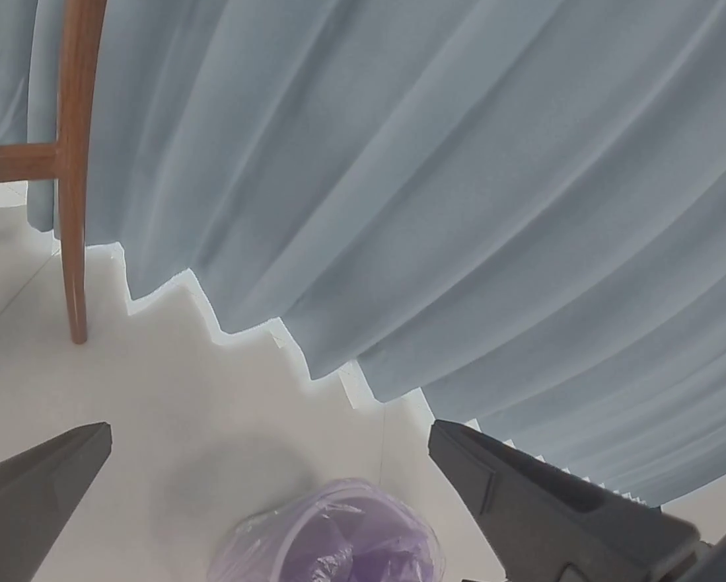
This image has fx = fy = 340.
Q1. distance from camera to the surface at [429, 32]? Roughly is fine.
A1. 30 centimeters

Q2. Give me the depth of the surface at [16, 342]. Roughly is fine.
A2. 36 centimeters

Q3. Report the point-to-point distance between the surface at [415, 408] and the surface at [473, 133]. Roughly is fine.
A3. 68 centimeters

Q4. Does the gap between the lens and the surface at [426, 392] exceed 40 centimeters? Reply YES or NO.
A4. YES

